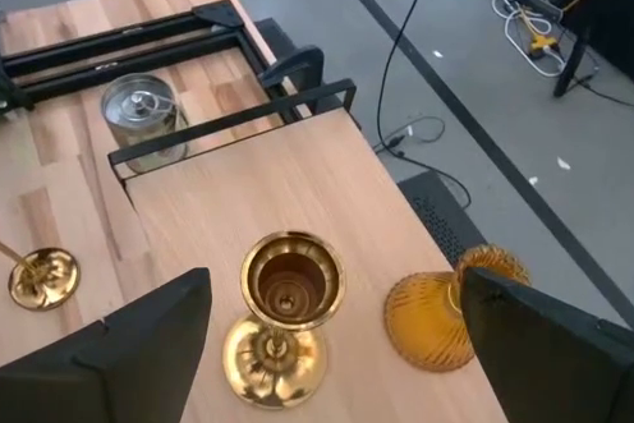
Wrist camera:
[request] Tell me the name of whichever is farther from the gripper's fingertips, the silvery cylindrical tin holder at pixel (142,113) or the amber bell-shaped holder at pixel (426,330).
[reply] silvery cylindrical tin holder
[request] Toward the brass holder at pixel (45,274): must the amber bell-shaped holder at pixel (426,330) shift left or right in the frame?
[reply] left
[request] With the camera as the reference point, is the amber bell-shaped holder at pixel (426,330) closer or farther than the brass holder at pixel (45,274)?
[reply] closer
[request] In the picture, does the path from the brass holder at pixel (45,274) to the silvery cylindrical tin holder at pixel (142,113) go down or up?
[reply] up
